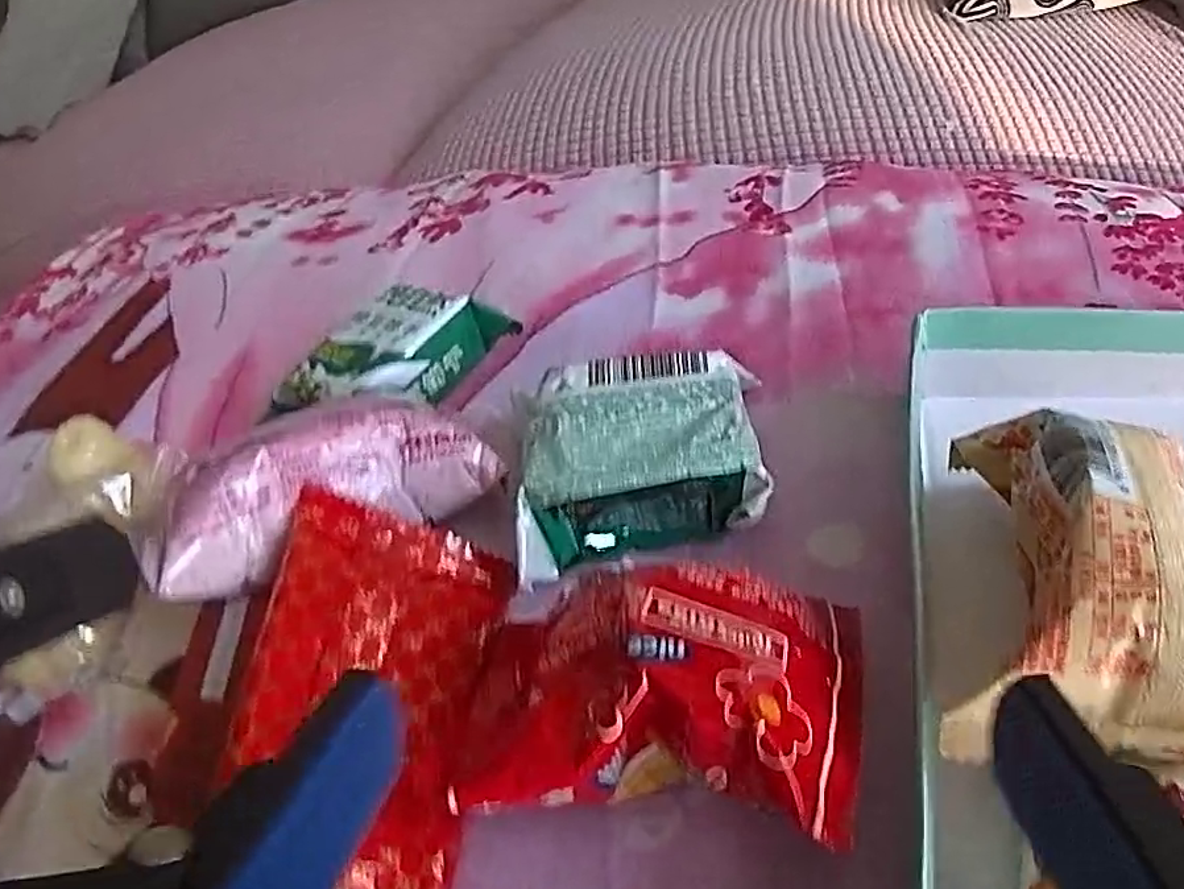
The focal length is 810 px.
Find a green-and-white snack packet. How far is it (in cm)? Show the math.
Position in the image: (641, 451)
Endpoints: (520, 480), (754, 434)
Size in pixels = sqrt((754 - 520)**2 + (480 - 434)**2) = 238 px
Physical size ~ 5.9 cm
Distance = focal length * physical size / size in pixels = 810 * 5.9 / 238 = 20.1 cm
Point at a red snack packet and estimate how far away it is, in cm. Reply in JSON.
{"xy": [670, 672], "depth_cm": 13.5}
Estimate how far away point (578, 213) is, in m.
0.326
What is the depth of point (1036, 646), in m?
0.129
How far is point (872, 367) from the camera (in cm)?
24.3
